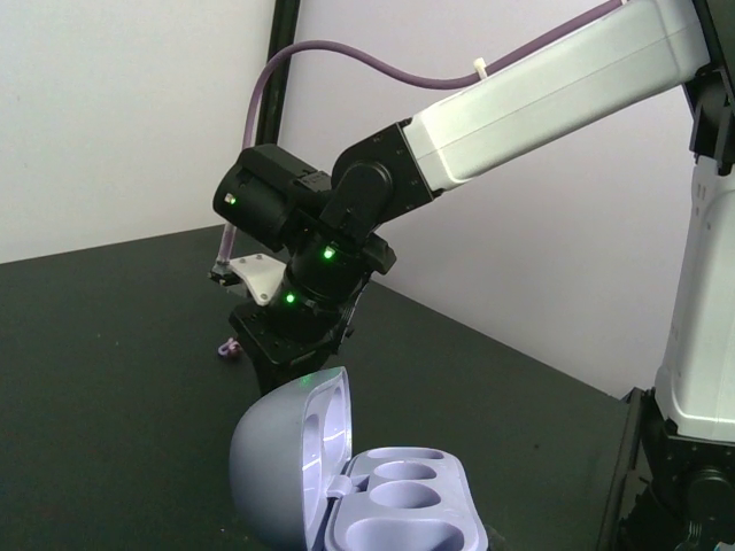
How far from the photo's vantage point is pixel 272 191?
37.5cm

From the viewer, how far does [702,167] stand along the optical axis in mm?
308

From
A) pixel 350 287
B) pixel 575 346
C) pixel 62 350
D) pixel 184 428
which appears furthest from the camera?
pixel 575 346

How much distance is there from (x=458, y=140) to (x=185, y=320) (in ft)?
1.359

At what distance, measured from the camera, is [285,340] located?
1.365 feet

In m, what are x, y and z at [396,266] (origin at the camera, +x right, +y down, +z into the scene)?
(0.050, -0.014, 0.831)

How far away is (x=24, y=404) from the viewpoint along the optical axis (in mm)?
433

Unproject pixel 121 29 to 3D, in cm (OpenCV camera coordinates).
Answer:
(-30.9, -31.0, 65.0)

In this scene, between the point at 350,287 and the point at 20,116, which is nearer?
the point at 350,287

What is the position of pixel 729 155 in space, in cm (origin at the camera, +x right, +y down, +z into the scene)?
(20.6, -6.8, 26.8)

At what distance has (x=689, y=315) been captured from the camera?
315 mm

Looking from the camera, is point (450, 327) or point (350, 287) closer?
point (350, 287)

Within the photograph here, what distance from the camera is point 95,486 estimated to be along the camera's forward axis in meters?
0.375

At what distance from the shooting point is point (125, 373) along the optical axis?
0.493 meters

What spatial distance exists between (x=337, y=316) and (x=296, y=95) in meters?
0.583

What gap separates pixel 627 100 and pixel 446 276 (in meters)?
0.513

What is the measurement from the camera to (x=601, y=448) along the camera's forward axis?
543mm

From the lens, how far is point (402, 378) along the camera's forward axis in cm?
58.6

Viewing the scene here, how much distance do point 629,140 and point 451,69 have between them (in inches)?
10.40

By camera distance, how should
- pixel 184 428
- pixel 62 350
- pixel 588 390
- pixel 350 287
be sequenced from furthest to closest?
pixel 588 390 > pixel 62 350 > pixel 184 428 > pixel 350 287

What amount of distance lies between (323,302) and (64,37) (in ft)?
1.584

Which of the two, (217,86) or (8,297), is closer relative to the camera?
(8,297)

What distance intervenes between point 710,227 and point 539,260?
409mm
